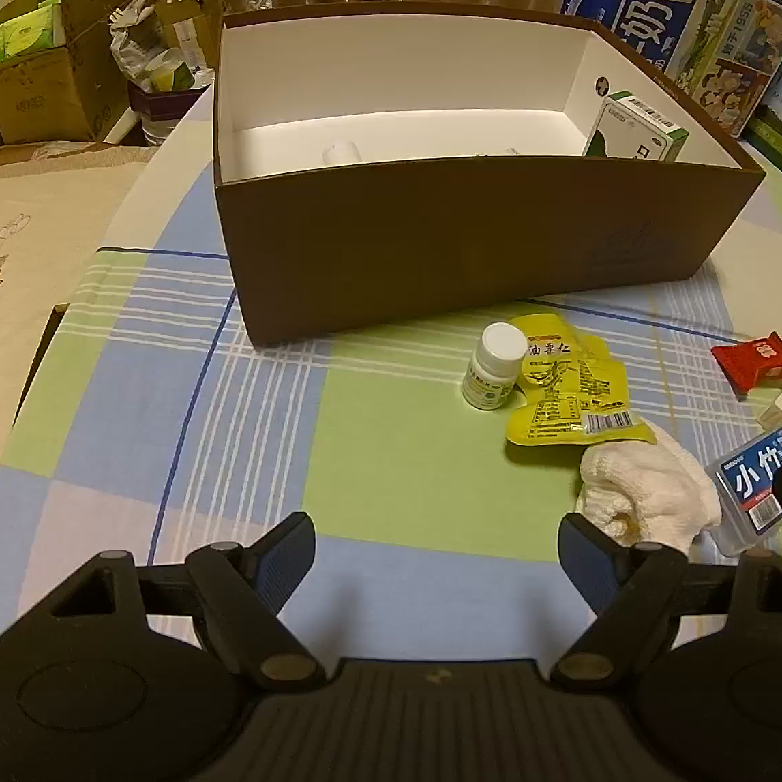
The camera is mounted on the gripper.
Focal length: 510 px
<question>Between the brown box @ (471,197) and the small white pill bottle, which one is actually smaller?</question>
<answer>small white pill bottle</answer>
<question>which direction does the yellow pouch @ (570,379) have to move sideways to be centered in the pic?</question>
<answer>left</answer>
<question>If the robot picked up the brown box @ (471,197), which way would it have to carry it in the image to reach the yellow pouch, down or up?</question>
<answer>down</answer>
